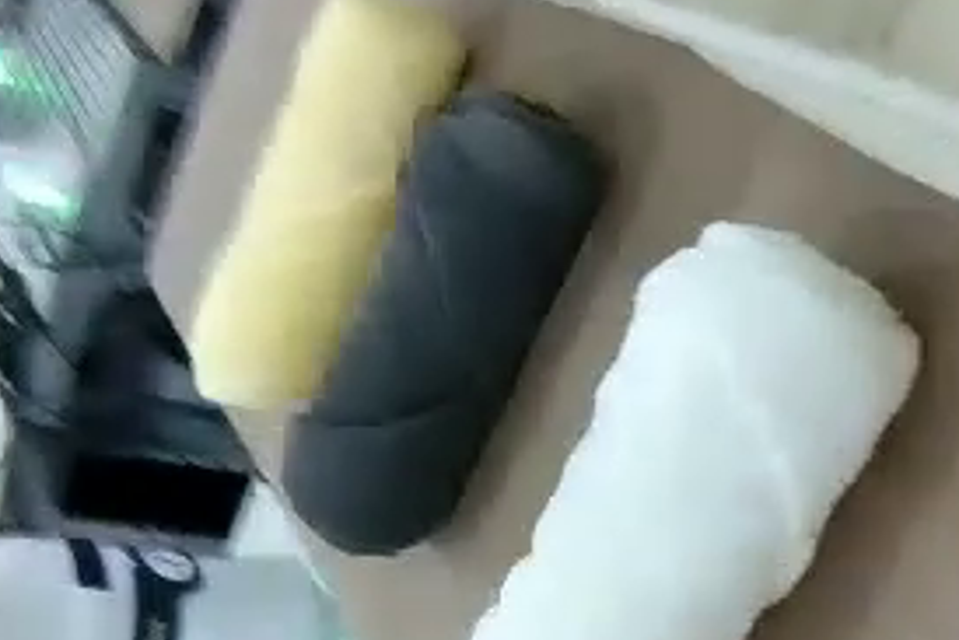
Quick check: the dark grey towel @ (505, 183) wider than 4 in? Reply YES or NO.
NO
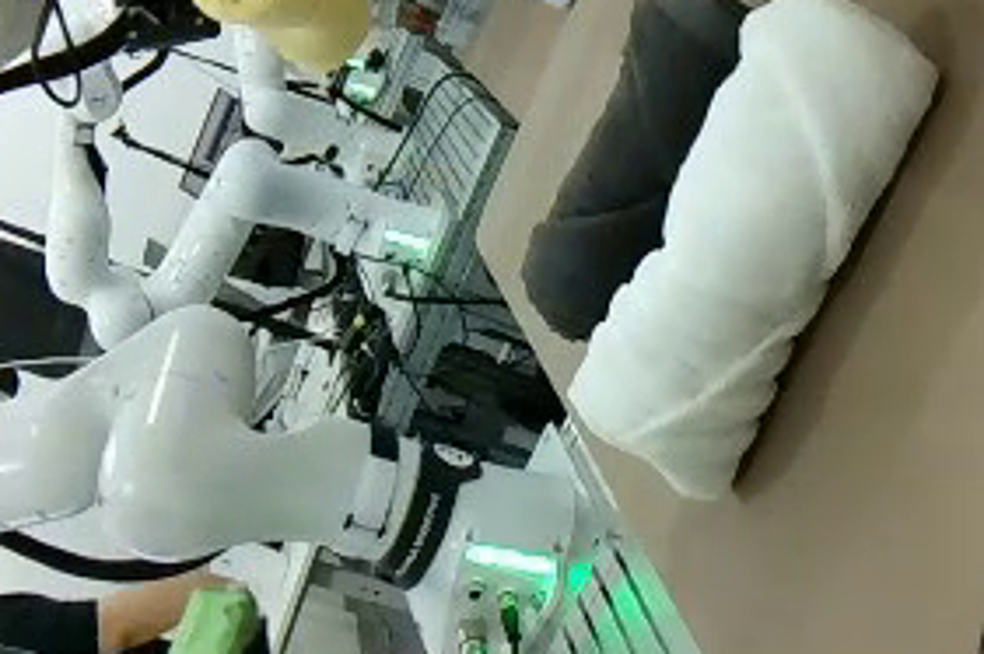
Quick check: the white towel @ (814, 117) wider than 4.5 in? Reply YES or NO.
NO
